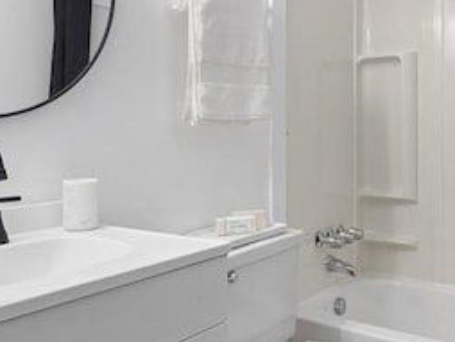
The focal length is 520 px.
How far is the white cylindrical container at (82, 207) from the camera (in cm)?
123.6
